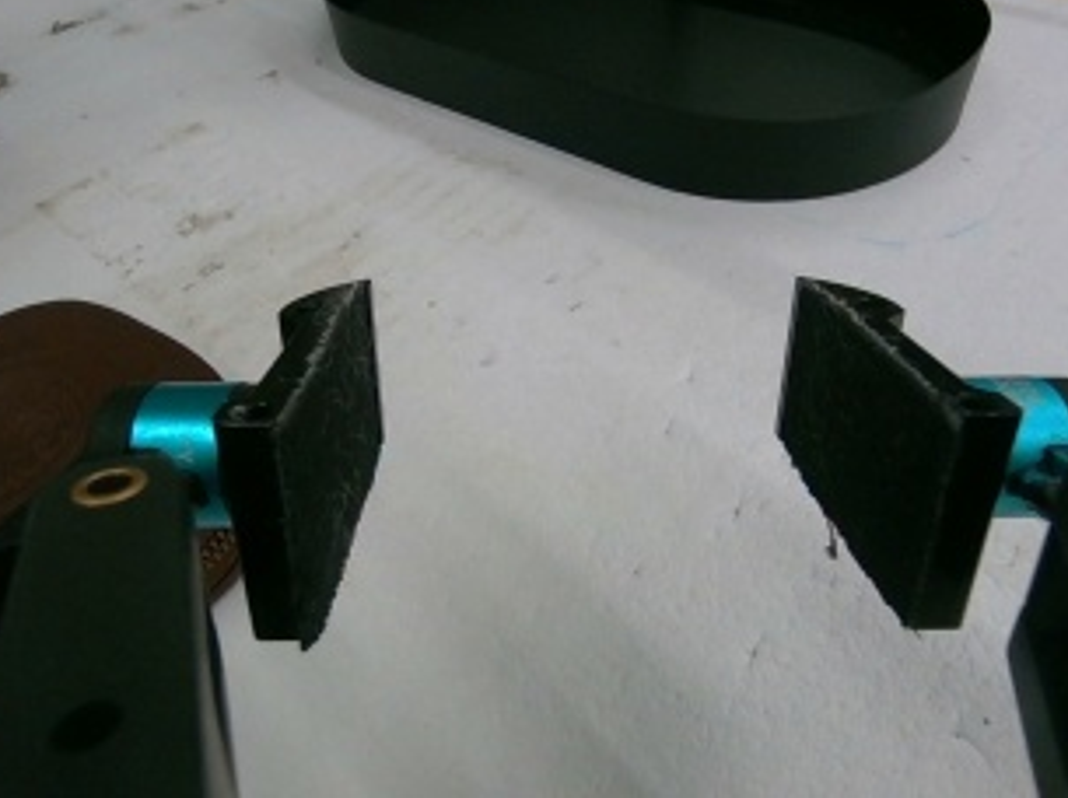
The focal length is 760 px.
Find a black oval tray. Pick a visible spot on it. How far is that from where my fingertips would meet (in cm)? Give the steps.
Where the fingertips would meet: pixel (580, 435), depth ≈ 11.2 cm
Black oval tray: pixel (740, 78), depth ≈ 30.6 cm
Forward = object depth − fingertip depth = 30.6 − 11.2 = 19.4 cm
Right of the fingertips ≈ 8.1 cm
Down from the fingertips ≈ -13.0 cm
Total distance = √(forward² + right² + down²) = √(19.4² + 8.1² + (-13.0)²) = 24.7 cm
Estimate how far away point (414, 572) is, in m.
0.172
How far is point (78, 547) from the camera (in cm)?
6.5
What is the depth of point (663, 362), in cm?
20.7
